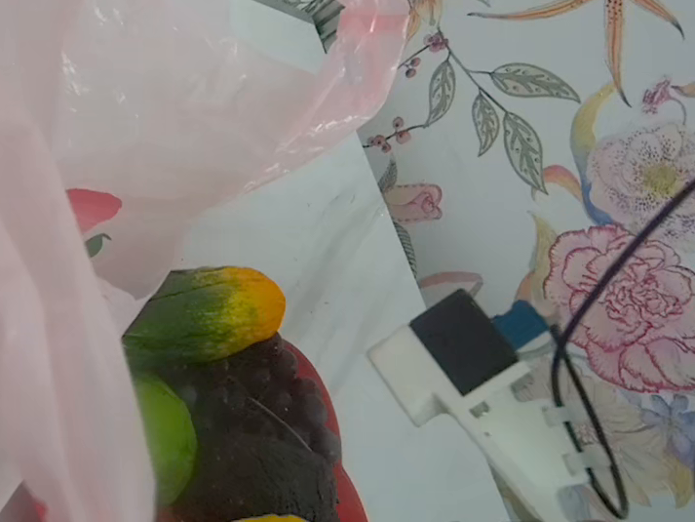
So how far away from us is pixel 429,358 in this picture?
276 mm

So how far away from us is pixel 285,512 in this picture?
356 mm

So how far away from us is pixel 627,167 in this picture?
790 mm

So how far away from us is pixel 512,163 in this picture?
836 mm

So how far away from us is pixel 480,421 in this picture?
271 mm

